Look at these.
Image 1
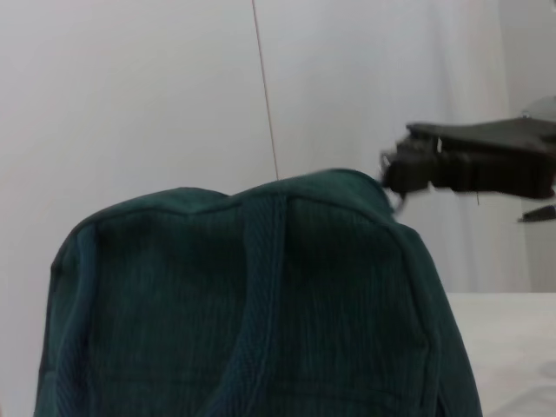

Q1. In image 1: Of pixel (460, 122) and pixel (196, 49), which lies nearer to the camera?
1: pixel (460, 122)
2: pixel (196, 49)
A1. 2

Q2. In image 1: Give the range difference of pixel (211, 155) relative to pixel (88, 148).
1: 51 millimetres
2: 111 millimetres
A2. 2

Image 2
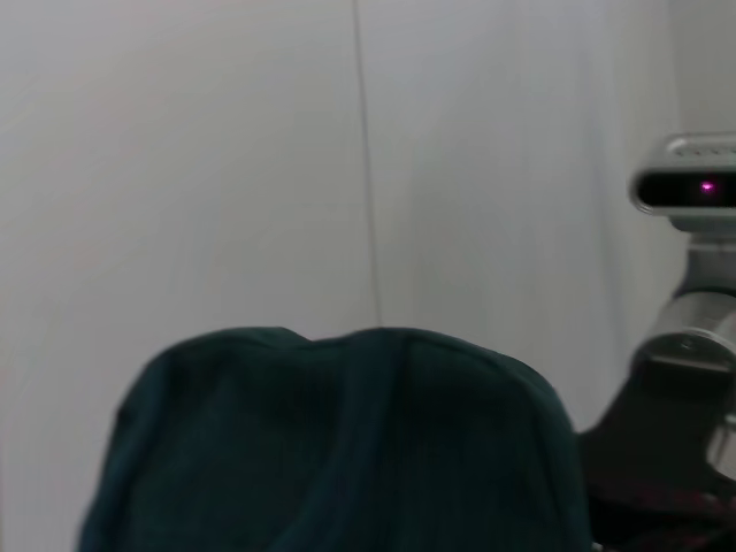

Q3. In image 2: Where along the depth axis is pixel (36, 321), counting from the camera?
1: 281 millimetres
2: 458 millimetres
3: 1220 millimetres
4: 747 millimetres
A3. 2

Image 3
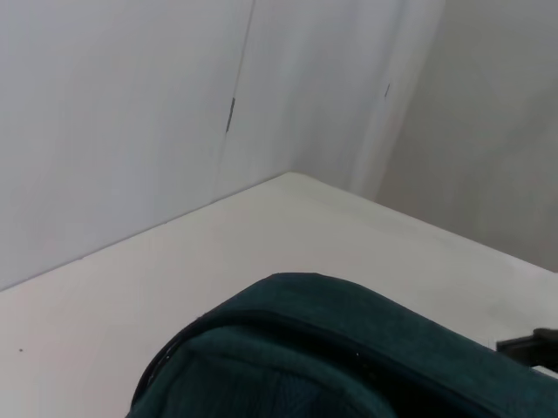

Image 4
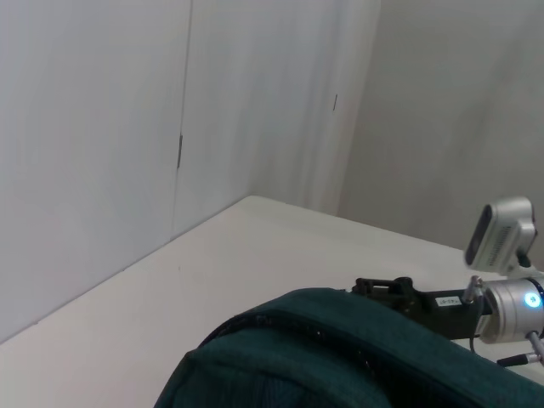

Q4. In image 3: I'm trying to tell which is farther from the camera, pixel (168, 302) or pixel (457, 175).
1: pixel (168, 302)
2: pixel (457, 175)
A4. 2

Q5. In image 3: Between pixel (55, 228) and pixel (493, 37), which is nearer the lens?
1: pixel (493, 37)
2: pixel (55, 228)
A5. 2

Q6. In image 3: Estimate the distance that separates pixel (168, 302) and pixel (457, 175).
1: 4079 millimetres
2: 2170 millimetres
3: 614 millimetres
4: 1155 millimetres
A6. 4

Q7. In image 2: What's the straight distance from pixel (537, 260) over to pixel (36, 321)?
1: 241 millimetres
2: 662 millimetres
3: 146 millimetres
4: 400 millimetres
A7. 2

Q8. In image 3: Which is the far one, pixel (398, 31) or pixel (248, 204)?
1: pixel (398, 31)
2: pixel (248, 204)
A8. 1

